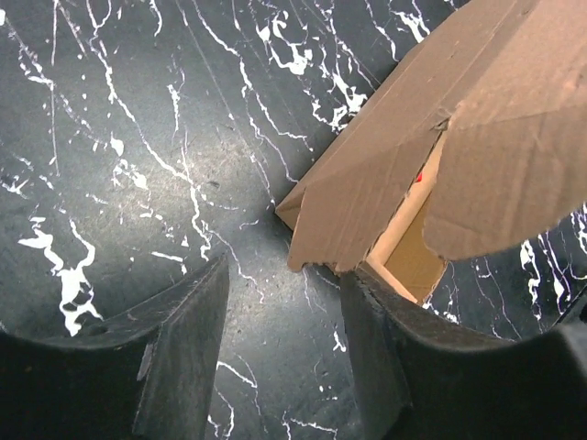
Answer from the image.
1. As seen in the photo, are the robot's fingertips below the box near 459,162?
yes
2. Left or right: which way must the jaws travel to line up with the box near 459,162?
right
